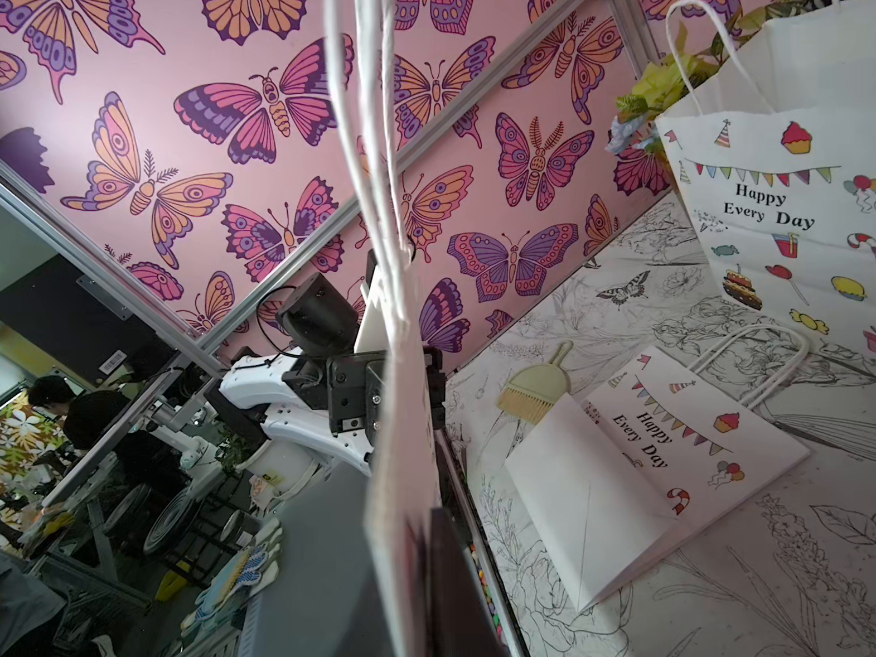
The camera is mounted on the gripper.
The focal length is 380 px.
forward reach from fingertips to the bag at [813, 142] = 25.4 centimetres
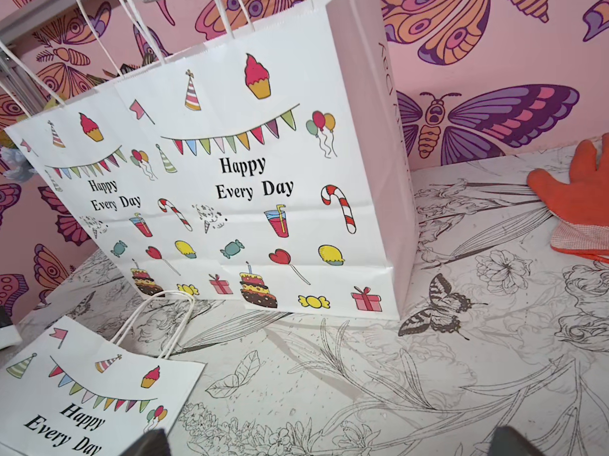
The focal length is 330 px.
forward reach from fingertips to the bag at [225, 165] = 23.6 centimetres
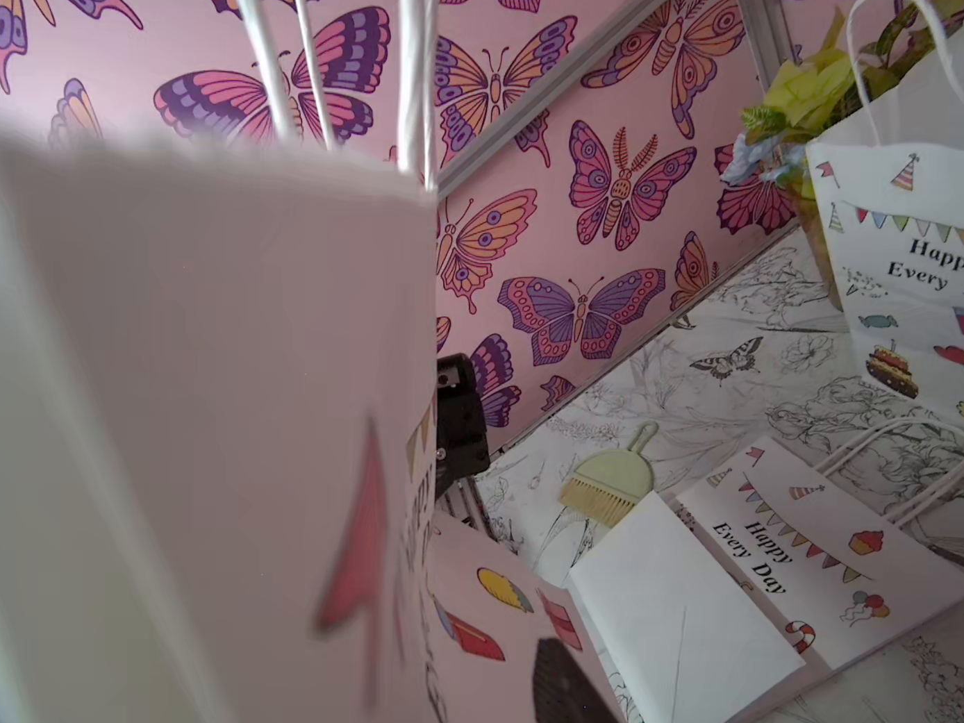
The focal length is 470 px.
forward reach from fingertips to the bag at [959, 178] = 26.6 centimetres
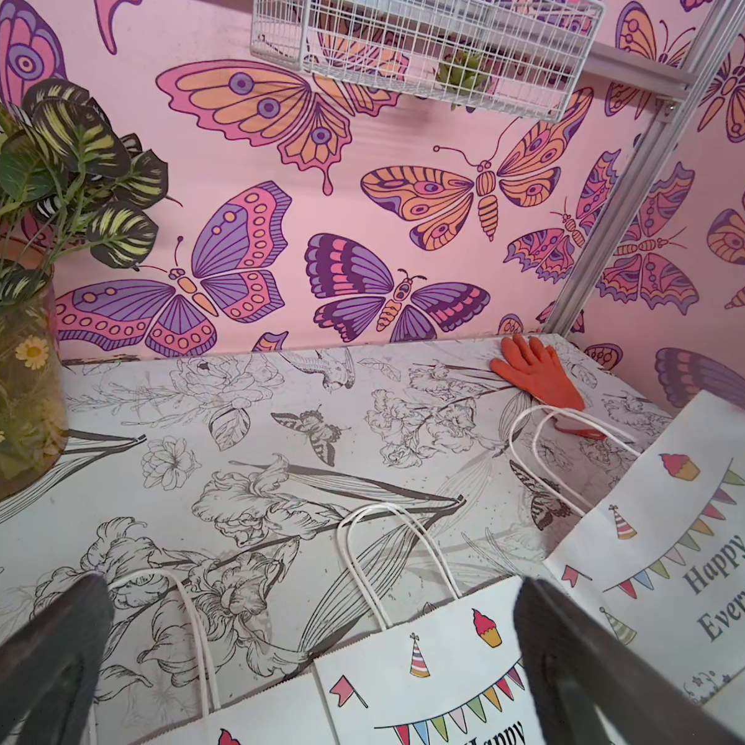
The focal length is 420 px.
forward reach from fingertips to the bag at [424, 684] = 10.6 centimetres
